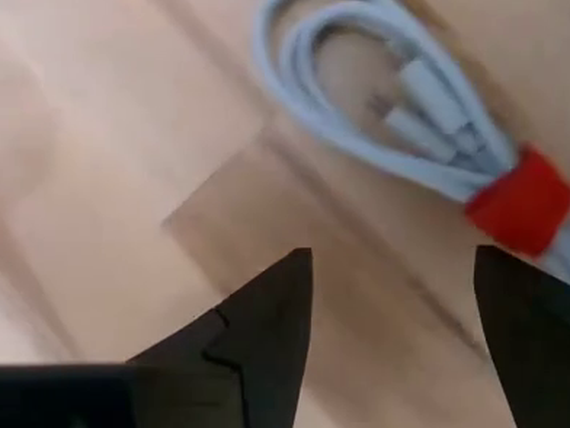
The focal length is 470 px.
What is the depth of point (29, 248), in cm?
12.7
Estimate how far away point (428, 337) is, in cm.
11.4
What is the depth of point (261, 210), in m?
0.118
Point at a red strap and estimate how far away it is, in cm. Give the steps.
Location: (518, 210)
Endpoints: (495, 238), (558, 174)
Apparent size = √((558 − 495)² + (238 − 174)²) = 90 px
Actual size ≈ 2.0 cm
Depth = focal length × actual size / apparent size = 470 × 2.0 / 90 = 10.4 cm
